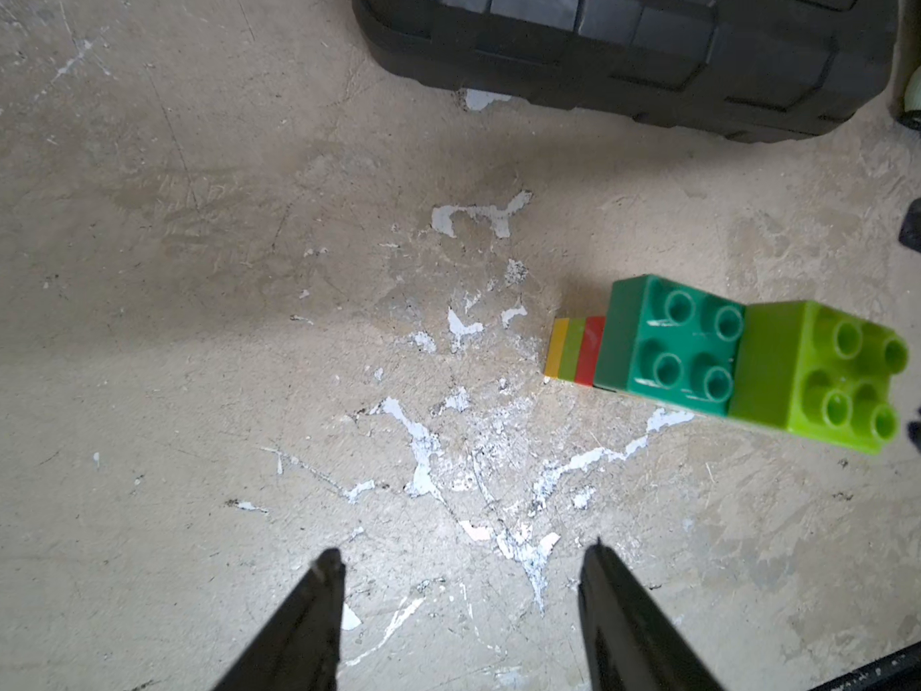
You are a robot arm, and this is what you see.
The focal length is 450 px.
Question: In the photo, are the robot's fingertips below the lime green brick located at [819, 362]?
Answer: Yes

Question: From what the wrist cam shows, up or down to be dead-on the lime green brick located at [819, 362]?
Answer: Up

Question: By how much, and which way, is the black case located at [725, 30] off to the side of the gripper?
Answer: Right: 114 mm

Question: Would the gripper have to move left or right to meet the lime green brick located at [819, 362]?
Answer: Right

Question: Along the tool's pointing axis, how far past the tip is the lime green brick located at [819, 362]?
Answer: 33 mm

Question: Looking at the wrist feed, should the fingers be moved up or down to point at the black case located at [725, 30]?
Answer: Up

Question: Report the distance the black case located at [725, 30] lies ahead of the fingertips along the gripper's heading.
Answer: 174 mm

